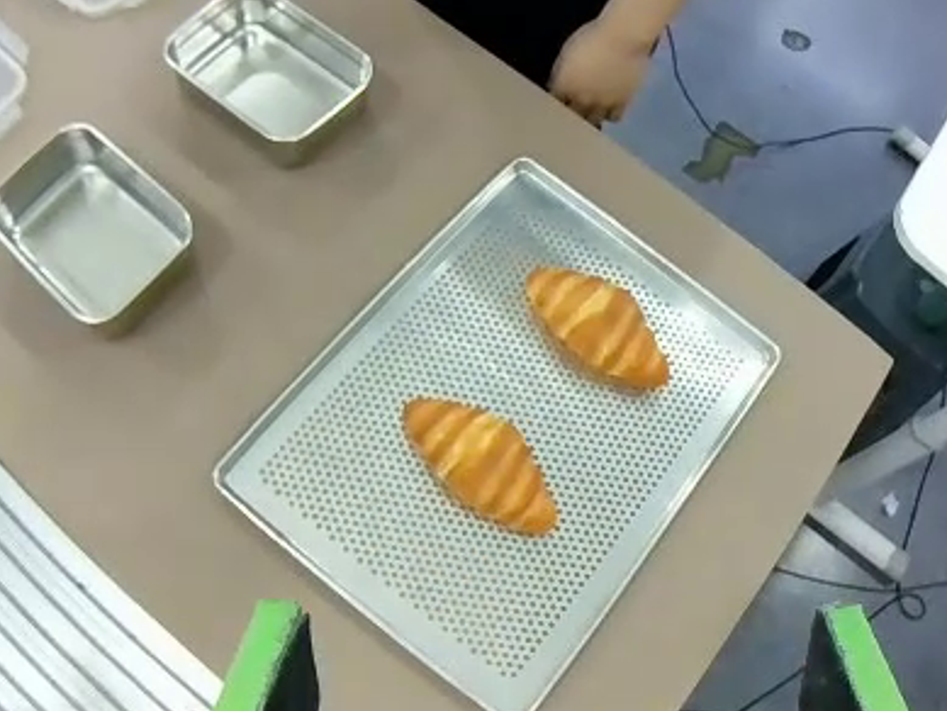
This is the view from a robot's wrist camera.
**Question:** The croissant-like bread at (475, 454) — real length?
a) 5 in b) 10 in c) 4 in d) 7 in
**Answer:** a

**Question:** Ignore everything else; how wide is the perforated metal tray?
a) 12 in b) 7 in
**Answer:** a

**Question:** What gripper opening do I need for the croissant-like bread at (475, 454)?
a) 4 in b) 3 in
**Answer:** b

**Question:** Estimate depth: the croissant-like bread at (475, 454).
a) 26 in b) 18 in c) 38 in d) 56 in
**Answer:** a

**Question:** What's the z-distance of the perforated metal tray from the camera?
a) 26 in b) 6 in c) 12 in
**Answer:** a

